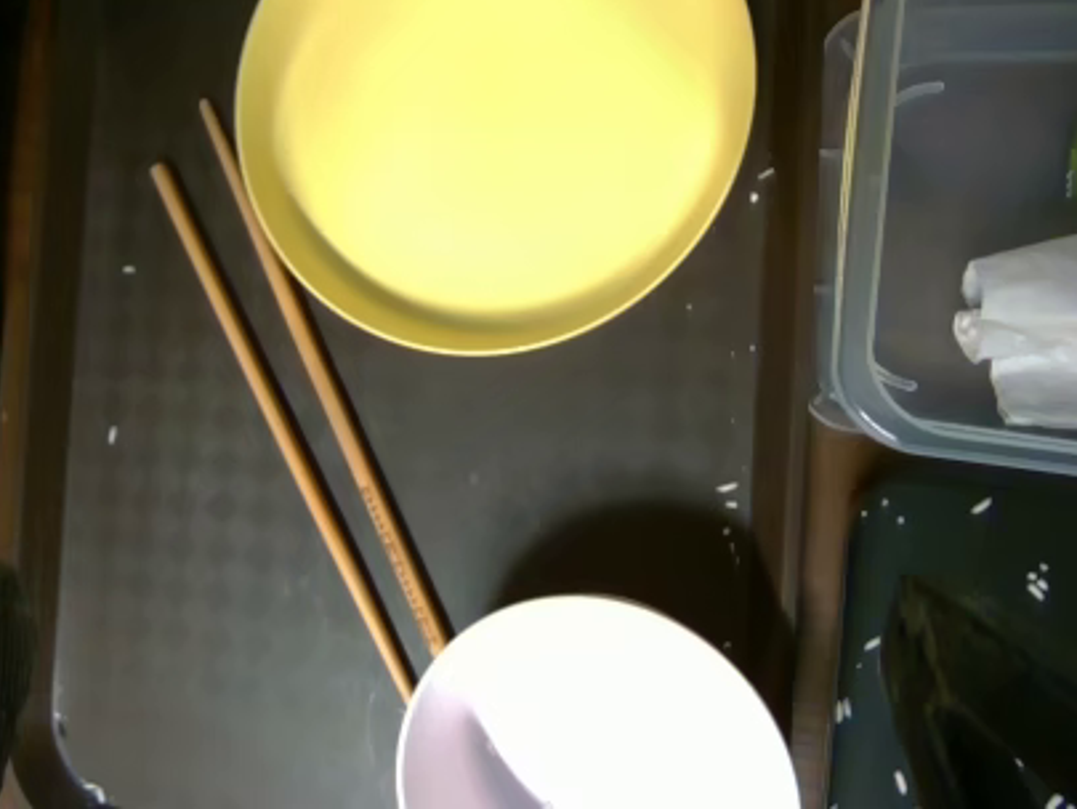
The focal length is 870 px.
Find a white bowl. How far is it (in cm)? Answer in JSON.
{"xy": [581, 711], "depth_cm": 29.9}
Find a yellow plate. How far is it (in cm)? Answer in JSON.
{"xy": [498, 78], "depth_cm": 31.8}
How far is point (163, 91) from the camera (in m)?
0.355
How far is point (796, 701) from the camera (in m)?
0.284
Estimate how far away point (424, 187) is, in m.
0.323
